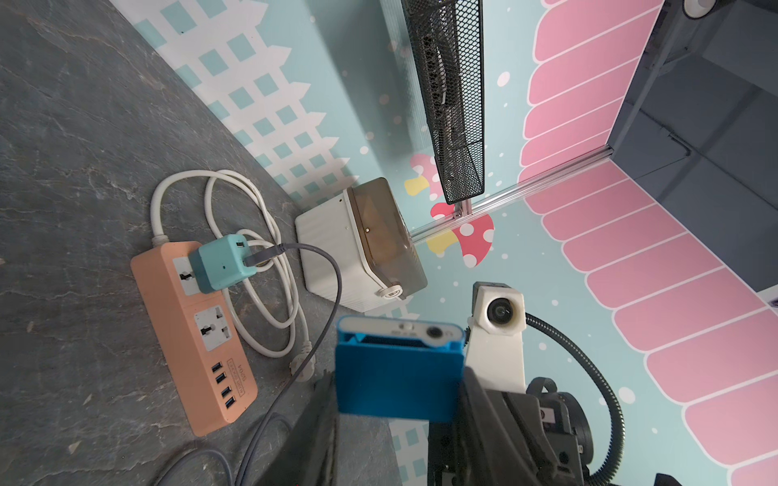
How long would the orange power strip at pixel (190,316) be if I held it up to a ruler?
close to 6.1 in

